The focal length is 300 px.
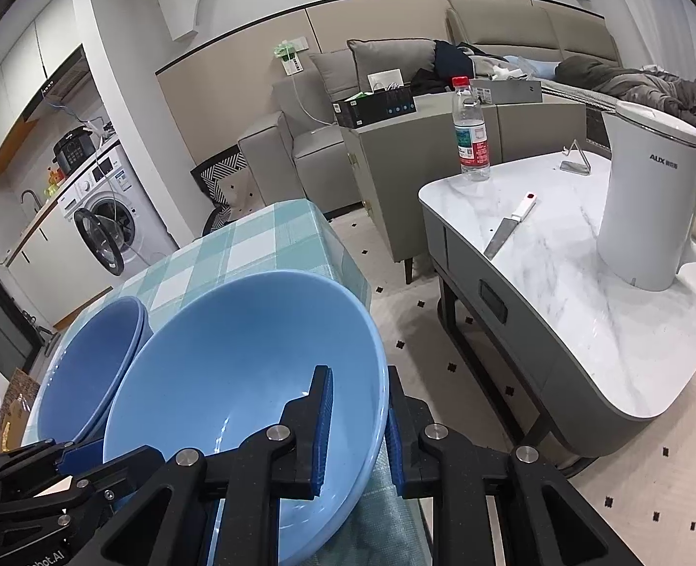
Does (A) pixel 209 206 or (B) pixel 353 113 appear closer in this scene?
(B) pixel 353 113

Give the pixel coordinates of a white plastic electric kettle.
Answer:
(653, 208)

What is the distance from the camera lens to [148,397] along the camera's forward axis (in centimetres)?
15.0

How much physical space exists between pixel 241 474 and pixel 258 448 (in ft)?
0.034

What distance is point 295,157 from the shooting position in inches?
46.27

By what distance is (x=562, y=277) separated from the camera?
0.317 m

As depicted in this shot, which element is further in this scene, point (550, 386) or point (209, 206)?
point (209, 206)

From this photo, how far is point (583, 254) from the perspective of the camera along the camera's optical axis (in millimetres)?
333

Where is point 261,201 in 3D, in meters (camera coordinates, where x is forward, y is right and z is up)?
(1.904, -0.576, 0.546)

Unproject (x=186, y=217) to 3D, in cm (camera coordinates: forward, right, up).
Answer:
(151.4, -92.3, 38.6)

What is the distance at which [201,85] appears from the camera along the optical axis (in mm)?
1449

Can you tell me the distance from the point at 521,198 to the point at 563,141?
0.421m

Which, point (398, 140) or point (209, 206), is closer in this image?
point (398, 140)

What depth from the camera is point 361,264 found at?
3.505 ft

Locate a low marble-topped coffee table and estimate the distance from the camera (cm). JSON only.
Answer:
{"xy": [584, 276], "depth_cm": 30.5}

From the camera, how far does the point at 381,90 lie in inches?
26.85

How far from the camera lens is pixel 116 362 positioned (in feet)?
0.782

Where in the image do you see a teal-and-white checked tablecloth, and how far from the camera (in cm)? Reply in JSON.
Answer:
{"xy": [261, 242], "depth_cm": 42.0}

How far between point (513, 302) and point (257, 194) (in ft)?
6.363

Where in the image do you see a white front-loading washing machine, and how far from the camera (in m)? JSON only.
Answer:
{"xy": [104, 218], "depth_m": 1.186}

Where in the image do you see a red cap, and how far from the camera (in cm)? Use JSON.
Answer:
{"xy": [460, 82], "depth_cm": 45.1}

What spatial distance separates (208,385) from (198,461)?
0.132 m
